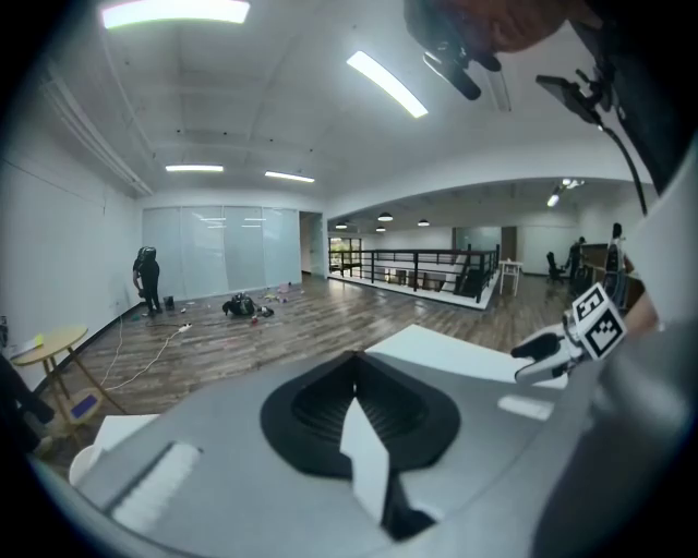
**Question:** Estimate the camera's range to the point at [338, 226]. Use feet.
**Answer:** 18.0

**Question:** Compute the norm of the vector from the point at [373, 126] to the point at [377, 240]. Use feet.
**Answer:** 13.7

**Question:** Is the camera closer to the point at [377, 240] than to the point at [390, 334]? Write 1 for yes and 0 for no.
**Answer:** 0

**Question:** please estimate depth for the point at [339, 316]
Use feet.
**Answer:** 7.7

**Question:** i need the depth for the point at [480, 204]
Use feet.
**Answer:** 14.7

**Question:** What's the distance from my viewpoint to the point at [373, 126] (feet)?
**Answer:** 8.3

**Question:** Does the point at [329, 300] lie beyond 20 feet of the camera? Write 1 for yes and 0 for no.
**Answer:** 0

